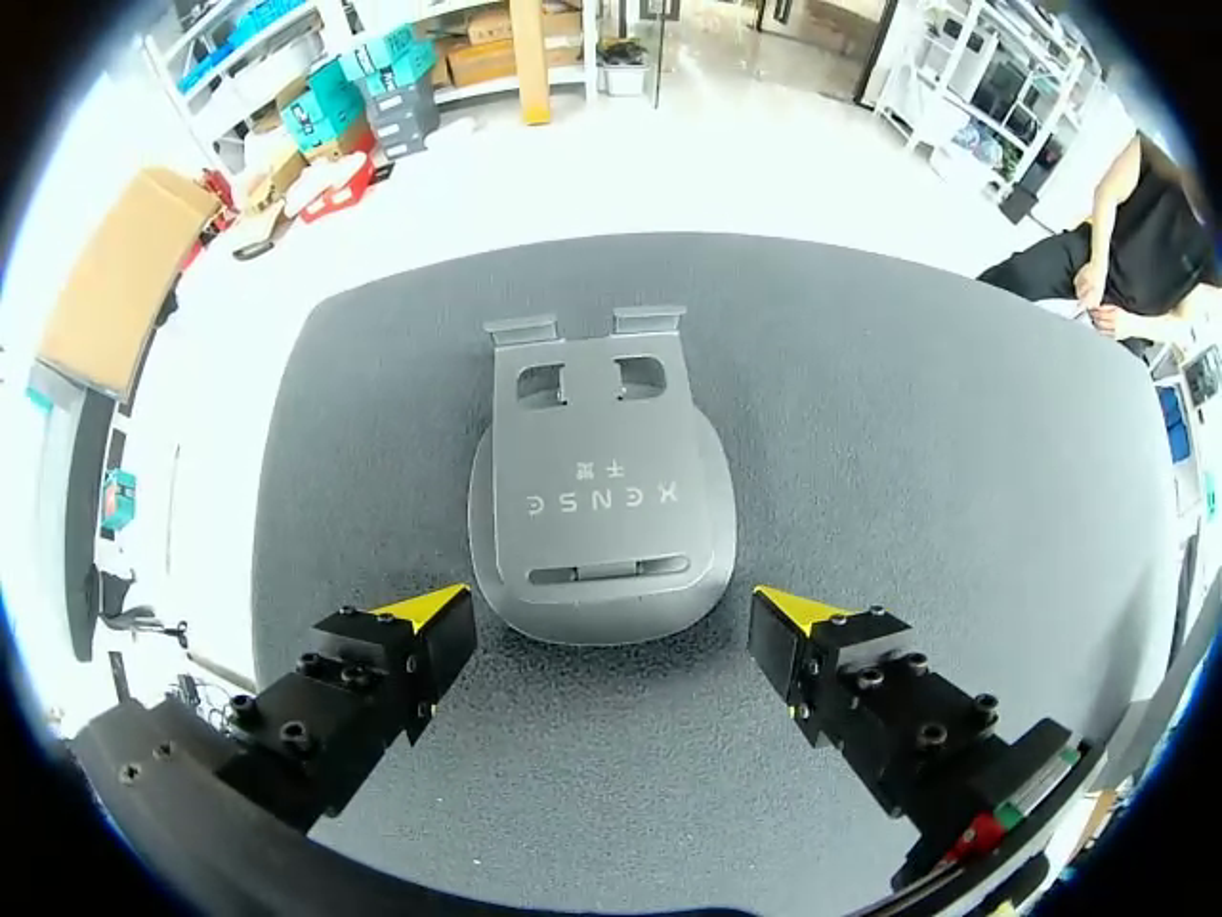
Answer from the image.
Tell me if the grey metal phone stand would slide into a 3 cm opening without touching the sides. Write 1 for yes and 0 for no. 0
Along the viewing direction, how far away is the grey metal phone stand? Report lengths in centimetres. 10.4 cm
